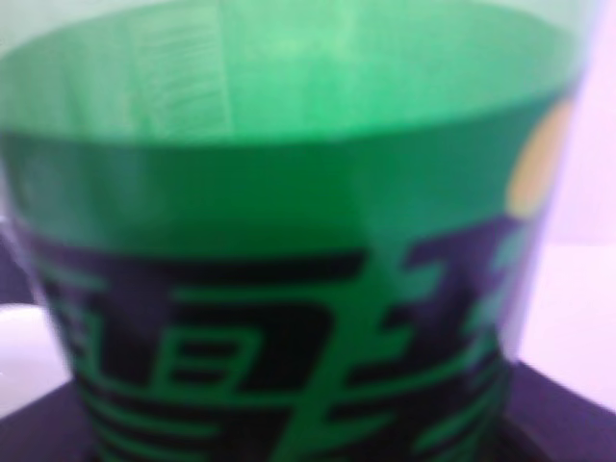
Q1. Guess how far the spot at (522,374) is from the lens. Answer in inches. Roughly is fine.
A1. 3 in

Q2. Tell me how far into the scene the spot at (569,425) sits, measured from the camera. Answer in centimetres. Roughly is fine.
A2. 6 cm

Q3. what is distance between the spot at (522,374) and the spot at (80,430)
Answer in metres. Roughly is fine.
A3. 0.06 m

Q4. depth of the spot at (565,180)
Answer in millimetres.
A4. 292 mm

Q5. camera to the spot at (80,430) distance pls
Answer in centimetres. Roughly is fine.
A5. 6 cm

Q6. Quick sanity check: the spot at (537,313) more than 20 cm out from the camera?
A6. Yes

